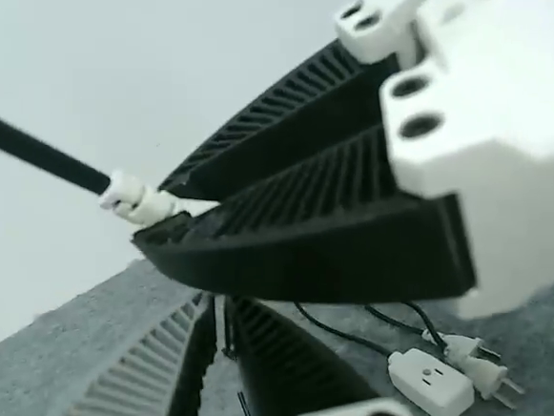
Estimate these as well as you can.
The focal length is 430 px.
Q1. Depth estimate for the loose plug seen at (487, 379), please. Tell me briefly.
A1. 28.8 cm, roughly.

Q2. Not the length, the width: how wide is the white socket seen at (427, 384)? Answer in a sentence.
A2. I'd estimate 3.4 cm.

